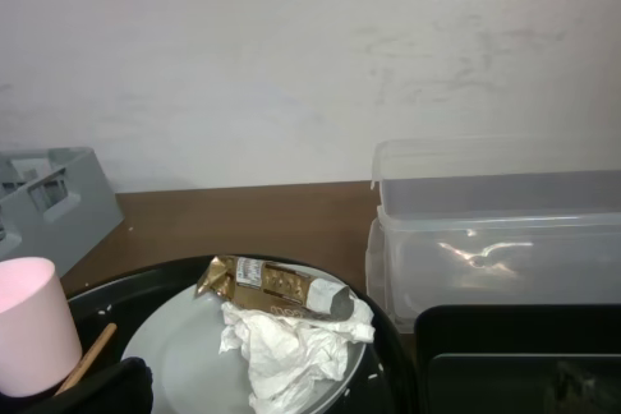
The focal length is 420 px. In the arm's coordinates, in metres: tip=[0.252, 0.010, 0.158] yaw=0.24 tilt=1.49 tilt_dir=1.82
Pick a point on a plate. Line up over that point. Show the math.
Plate: at (191, 371)
Going straight down, the gripper lands: below the picture
Error right in the picture ≈ -0.133 m
Error up in the picture ≈ 0.158 m
Picture right, in the arm's axes = (cos(yaw), sin(yaw)) = (cos(0.24), sin(0.24)) = (0.971, 0.238)
Picture up, in the arm's axes = (-sin(yaw), cos(yaw)) = (-0.238, 0.971)
Move = error right * picture right + error up * picture up = -0.133 * (0.971, 0.238) + 0.158 * (-0.238, 0.971) = (-0.167, 0.122) m
Goal = tip + move = (0.252, 0.010) + (-0.167, 0.122) = (0.085, 0.132) m
Distance to move = sqrt((-0.167)^2 + 0.122^2) = 0.207 m
Lined up before moving (within 0.02 m)? 0.207 >= 0.02, so no
